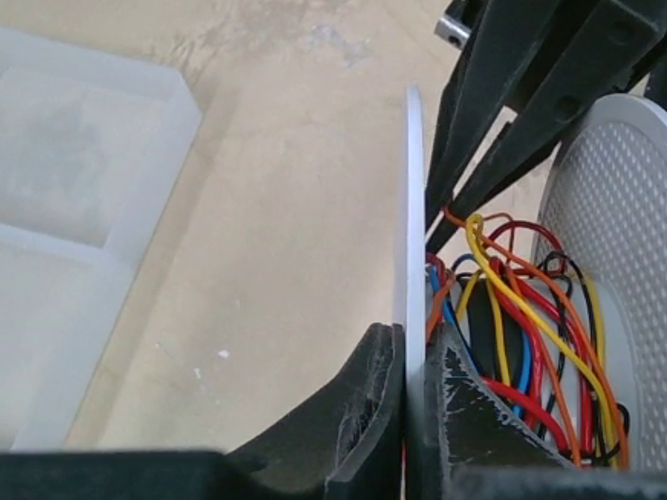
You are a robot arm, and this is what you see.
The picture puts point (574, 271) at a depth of 20 cm.
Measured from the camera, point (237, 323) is 50 cm away.
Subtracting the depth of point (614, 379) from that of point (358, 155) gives 37 cm.
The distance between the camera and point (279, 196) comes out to 53 cm.
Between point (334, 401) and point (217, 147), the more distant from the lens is point (217, 147).
